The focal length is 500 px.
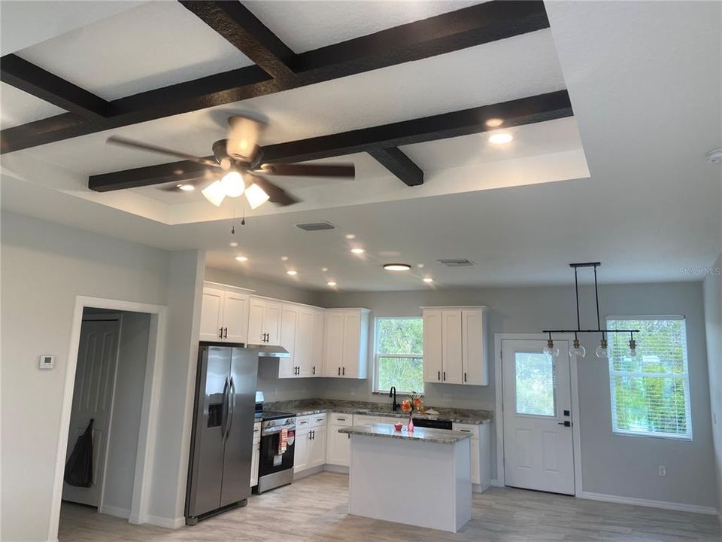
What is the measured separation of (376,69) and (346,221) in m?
1.94

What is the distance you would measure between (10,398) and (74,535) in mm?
1531

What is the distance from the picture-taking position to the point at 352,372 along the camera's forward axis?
7.85m

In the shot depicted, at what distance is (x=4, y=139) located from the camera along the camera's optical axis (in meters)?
2.95

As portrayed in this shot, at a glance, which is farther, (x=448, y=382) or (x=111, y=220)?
(x=448, y=382)

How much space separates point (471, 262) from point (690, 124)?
326 cm

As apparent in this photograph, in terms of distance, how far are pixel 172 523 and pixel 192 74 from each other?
4.23 meters

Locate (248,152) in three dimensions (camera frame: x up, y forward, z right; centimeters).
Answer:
(67, 282, -63)

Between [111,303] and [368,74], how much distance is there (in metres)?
3.60

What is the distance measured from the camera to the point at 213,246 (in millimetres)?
5047

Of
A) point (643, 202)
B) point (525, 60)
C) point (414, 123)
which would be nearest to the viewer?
point (525, 60)

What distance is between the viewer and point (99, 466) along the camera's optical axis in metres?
5.27

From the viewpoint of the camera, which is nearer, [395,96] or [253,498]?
[395,96]

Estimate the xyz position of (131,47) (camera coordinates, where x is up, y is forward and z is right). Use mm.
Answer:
(943, 2115, -965)

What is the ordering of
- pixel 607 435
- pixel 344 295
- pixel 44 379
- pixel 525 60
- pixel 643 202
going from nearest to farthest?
1. pixel 525 60
2. pixel 643 202
3. pixel 44 379
4. pixel 607 435
5. pixel 344 295

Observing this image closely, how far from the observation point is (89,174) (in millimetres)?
3621

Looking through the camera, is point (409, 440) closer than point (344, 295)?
Yes

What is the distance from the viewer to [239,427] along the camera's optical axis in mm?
5469

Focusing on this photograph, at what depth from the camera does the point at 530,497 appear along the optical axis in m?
6.29

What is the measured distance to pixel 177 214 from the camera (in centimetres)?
429

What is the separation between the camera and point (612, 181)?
290 centimetres

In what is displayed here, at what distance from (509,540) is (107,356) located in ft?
14.9

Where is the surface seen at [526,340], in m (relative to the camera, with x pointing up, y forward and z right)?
(-0.97, 7.02, 2.31)
